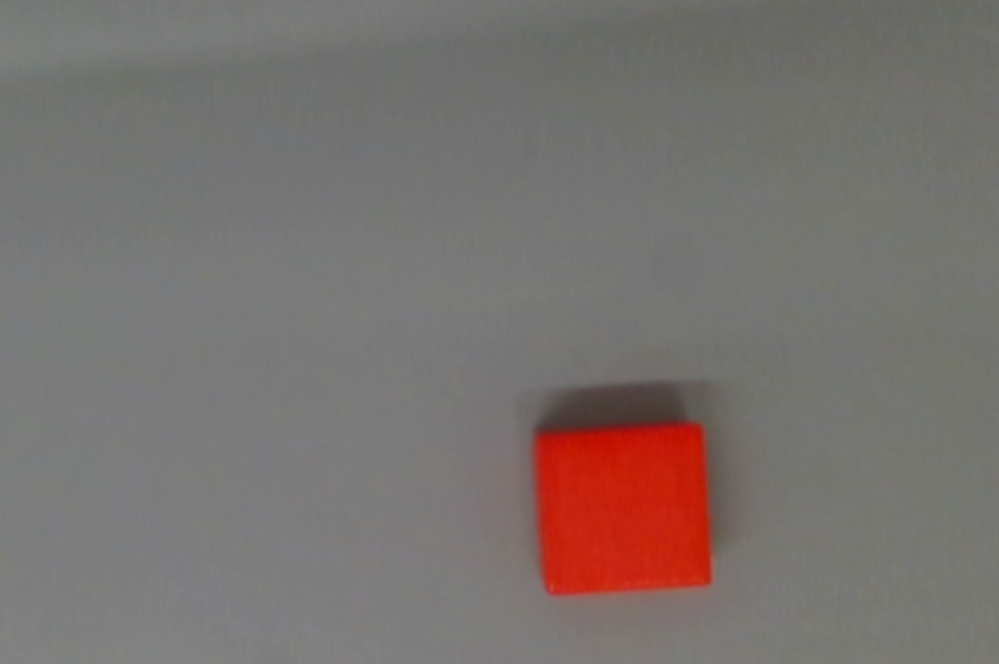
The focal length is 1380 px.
Ignore everything else; how wide is the small red block?
(1) 1.8 in
(2) 3.6 in
(3) 7.3 in
(4) 0.9 in
Answer: 1
From where this photo was taken, how far away is the small red block?
(1) 6.3 in
(2) 14.8 in
(3) 9.6 in
(4) 4.1 in
Answer: 2
